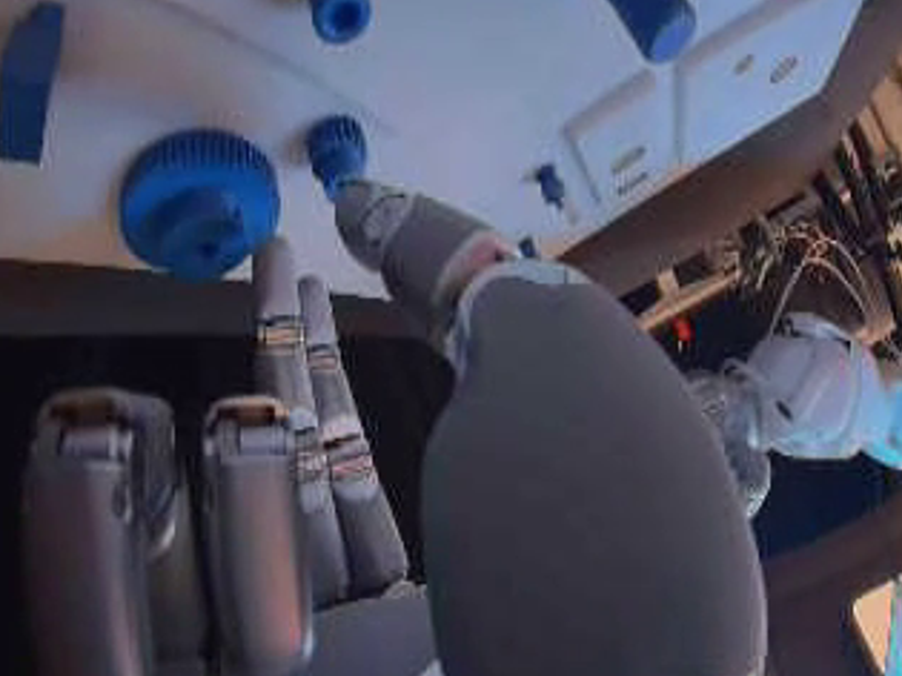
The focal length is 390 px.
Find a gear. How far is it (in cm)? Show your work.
Location: (196, 201)
Edge pixels: (199, 130), (199, 279)
Size in the image = 279 - 130 = 149 px
True size: about 4.7 cm
Distance from the camera = focal length * true size / size in the image = 390 * 4.7 / 149 = 12.3 cm
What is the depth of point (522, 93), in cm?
14.3
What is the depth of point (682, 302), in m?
1.311
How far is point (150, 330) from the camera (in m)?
0.208
